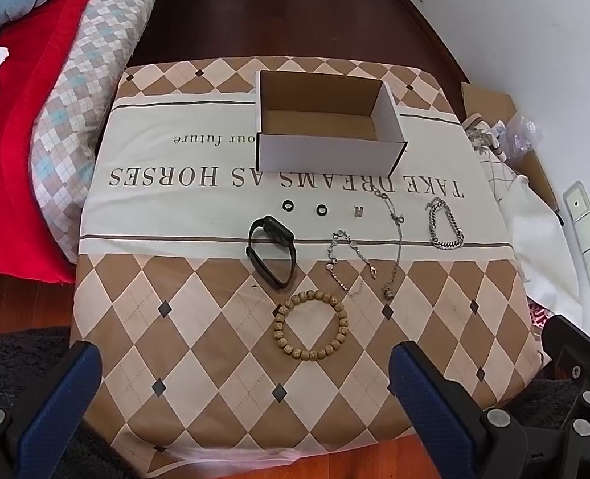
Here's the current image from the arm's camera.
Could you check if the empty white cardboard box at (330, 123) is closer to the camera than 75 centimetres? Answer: yes
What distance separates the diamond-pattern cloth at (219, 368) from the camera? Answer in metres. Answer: 0.326 metres
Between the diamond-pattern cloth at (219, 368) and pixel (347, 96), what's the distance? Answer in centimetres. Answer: 39.4 centimetres
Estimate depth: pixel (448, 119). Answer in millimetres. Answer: 534 millimetres
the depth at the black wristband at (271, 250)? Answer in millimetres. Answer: 389 millimetres
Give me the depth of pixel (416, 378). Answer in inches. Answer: 3.7 inches
